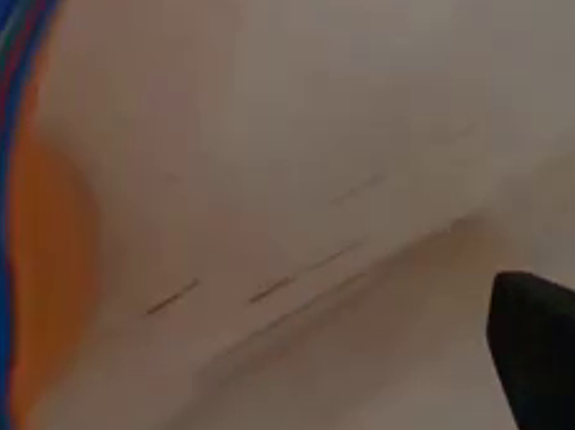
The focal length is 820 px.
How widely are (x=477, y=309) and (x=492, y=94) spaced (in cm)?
4.4

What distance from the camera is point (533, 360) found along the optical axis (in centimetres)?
10.2

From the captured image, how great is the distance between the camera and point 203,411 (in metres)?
0.186

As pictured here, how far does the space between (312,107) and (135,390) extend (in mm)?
76

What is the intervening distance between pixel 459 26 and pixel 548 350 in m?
0.090

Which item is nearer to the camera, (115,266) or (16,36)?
(16,36)

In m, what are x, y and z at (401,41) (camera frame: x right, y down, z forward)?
(0.023, -0.036, 0.172)

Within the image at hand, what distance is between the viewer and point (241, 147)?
17.8cm

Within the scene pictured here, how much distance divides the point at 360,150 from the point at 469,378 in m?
0.053

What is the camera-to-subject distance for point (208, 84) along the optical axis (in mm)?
177

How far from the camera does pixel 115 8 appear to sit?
17.7 centimetres

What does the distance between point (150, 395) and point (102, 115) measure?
0.065 m

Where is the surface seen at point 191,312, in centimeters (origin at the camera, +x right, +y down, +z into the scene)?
(-2.2, 2.2, 18.4)

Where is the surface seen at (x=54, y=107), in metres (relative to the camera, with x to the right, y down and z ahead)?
(-0.053, -0.025, 0.181)

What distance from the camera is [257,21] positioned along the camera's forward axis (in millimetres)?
175

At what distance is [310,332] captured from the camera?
0.182m

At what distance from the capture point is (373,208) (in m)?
0.177

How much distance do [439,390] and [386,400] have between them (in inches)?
0.44

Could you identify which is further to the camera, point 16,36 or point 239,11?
point 239,11

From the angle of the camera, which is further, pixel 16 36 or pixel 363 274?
pixel 363 274

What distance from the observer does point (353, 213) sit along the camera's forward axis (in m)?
0.178
